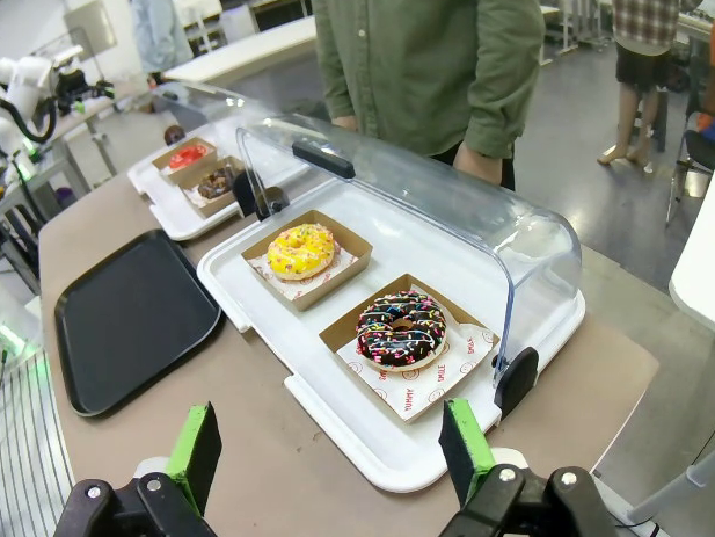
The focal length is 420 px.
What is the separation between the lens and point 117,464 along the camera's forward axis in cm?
39.1

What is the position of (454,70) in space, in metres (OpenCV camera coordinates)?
(0.159, -0.323, 0.627)

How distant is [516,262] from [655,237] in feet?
5.453

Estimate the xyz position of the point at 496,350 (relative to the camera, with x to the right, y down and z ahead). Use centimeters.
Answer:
(14.0, 8.2, 40.4)

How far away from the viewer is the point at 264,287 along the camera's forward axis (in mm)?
543

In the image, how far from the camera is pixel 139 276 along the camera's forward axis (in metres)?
0.624

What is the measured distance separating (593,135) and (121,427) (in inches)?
101.08

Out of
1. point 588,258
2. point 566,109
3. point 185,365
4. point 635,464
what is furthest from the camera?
point 566,109

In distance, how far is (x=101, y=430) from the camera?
1.391 ft

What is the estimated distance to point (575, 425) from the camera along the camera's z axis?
1.112 feet

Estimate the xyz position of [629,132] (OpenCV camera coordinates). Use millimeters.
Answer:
(1377, -696, 1758)

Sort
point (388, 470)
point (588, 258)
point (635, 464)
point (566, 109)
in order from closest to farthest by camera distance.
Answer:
1. point (388, 470)
2. point (635, 464)
3. point (588, 258)
4. point (566, 109)

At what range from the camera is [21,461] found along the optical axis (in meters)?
0.507

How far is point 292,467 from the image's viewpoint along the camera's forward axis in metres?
0.382

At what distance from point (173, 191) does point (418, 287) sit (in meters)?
0.588

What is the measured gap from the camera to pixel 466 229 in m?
0.295

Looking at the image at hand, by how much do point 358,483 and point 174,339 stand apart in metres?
0.302

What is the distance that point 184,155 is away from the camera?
86.5 cm

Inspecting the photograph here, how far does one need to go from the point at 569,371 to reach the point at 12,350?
1032 mm

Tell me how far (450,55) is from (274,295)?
1.516ft

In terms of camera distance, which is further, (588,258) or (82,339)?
(588,258)

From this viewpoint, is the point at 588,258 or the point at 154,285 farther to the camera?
the point at 588,258

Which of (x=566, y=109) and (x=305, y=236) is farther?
(x=566, y=109)
